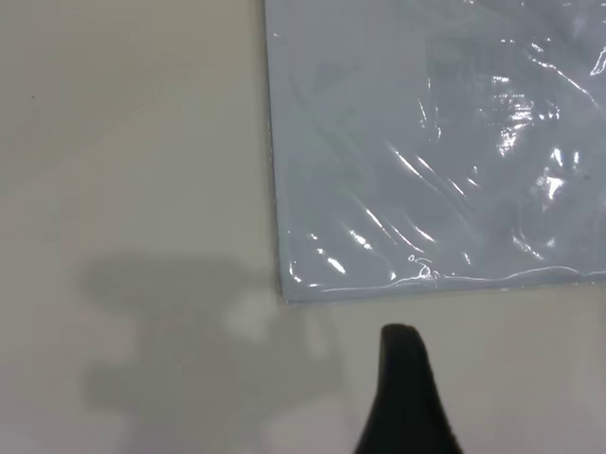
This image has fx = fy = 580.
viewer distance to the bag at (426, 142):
16 inches
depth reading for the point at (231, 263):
14 inches
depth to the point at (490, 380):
15 inches
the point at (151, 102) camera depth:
14 inches
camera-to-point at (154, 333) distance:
14 inches
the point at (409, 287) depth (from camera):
15 inches
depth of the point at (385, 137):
16 inches
